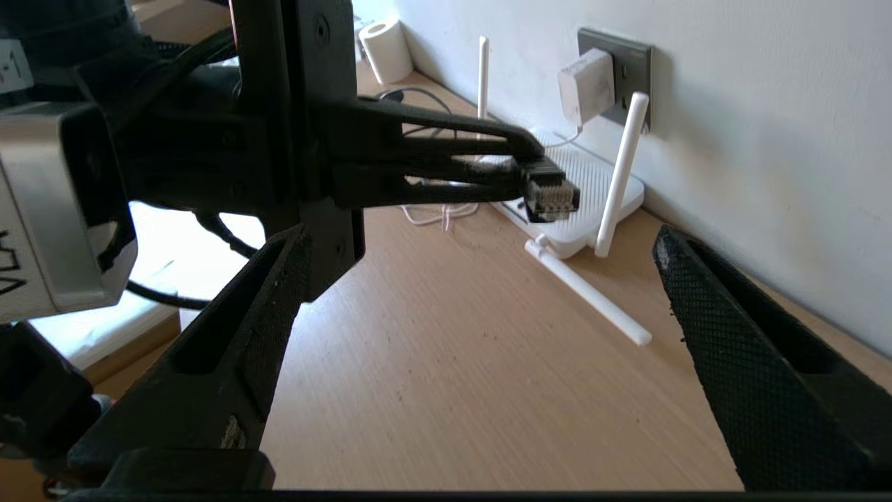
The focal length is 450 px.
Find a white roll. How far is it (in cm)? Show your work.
Position in the image: (382, 39)
Opposite edges: (368, 57), (406, 46)
Apparent size = √((406 - 368)² + (57 - 46)²) = 40 px
Physical size ≈ 7.8 cm
Depth = focal length × physical size / apparent size = 450 × 7.8 / 40 = 87.8 cm
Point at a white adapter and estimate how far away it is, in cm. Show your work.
Position in the image: (587, 86)
Opposite edges: (572, 62), (604, 111)
Apparent size = √((604 - 572)² + (111 - 62)²) = 59 px
Physical size ≈ 5.8 cm
Depth = focal length × physical size / apparent size = 450 × 5.8 / 59 = 44.2 cm
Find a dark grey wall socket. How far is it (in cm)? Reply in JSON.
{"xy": [630, 53], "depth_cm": 39.1}
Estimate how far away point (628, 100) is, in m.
0.426
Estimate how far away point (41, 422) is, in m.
0.445
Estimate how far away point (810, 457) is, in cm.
6.7
